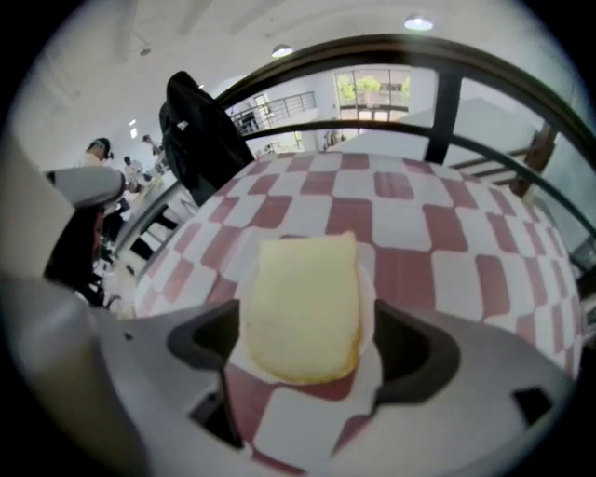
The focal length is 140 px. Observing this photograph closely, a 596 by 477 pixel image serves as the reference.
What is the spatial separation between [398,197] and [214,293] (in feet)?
0.941

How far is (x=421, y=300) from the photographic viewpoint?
0.112 metres

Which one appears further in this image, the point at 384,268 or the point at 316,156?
the point at 316,156

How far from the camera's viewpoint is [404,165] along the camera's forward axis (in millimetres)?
244

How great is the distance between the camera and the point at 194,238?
258mm

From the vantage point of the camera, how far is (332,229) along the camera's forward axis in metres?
0.189

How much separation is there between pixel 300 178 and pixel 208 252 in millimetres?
230

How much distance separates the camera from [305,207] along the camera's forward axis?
230 mm

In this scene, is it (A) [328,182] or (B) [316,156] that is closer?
(A) [328,182]

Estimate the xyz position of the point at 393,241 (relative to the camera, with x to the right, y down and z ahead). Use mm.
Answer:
(115, 7, 156)

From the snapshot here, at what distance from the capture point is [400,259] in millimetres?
140

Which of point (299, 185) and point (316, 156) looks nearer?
point (299, 185)

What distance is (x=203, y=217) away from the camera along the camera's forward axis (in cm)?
30.2

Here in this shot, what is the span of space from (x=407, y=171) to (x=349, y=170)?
0.121 metres

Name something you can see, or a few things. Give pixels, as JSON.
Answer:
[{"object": "plate", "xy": [367, 291]}, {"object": "bread", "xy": [304, 307]}]

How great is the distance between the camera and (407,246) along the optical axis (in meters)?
0.147

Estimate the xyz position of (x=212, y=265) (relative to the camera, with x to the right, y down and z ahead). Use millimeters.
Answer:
(-115, 39, 164)

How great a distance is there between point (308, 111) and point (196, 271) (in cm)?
768.9
